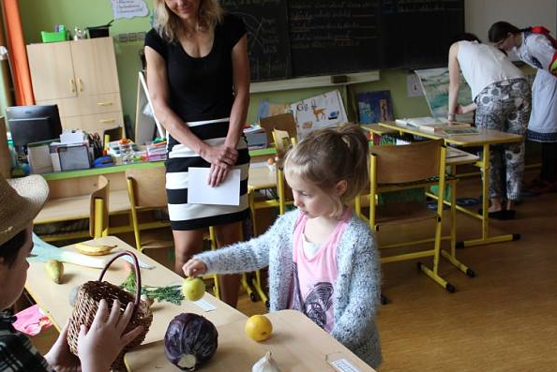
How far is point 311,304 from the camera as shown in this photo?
1582mm

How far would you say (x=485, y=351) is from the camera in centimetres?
266

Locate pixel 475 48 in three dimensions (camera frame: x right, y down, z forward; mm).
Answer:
(1478, -1034, 4445)

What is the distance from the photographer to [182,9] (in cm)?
218

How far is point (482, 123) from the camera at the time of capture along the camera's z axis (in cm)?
451

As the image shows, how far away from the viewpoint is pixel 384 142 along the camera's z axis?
489 cm

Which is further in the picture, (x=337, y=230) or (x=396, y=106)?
(x=396, y=106)

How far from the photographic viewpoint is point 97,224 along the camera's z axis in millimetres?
2430

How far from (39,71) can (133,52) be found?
936 millimetres

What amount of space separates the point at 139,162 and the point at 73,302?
190 centimetres

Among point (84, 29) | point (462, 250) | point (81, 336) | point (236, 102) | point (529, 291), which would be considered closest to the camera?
point (81, 336)

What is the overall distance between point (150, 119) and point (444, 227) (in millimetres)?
2448

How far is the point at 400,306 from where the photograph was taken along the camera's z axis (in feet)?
10.4

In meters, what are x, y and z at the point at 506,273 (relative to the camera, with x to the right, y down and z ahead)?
(1.38, 0.53, 3.57)

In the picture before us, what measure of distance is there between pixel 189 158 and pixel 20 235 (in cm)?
141

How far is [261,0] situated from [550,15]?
321 cm

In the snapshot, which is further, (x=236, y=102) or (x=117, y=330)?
(x=236, y=102)

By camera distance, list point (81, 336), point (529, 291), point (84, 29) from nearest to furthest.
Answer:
point (81, 336)
point (529, 291)
point (84, 29)

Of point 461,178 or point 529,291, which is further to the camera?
point 461,178

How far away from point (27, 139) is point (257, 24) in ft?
9.19

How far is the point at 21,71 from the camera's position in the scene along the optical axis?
16.2 ft

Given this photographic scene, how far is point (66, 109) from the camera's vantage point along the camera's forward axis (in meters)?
5.14

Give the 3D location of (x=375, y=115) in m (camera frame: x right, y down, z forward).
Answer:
(1.02, -0.74, 6.19)
